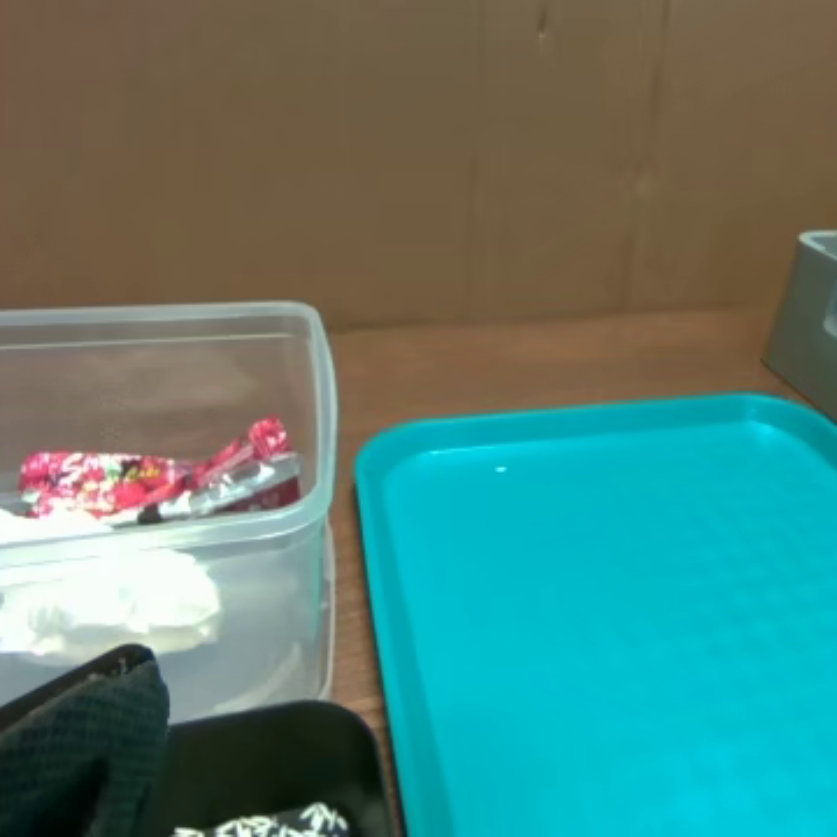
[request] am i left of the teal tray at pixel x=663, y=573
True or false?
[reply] true
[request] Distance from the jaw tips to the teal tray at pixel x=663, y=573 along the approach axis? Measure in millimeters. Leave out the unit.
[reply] 230
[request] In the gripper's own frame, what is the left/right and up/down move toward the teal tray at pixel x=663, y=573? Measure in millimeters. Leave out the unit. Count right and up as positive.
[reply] (65, -158)
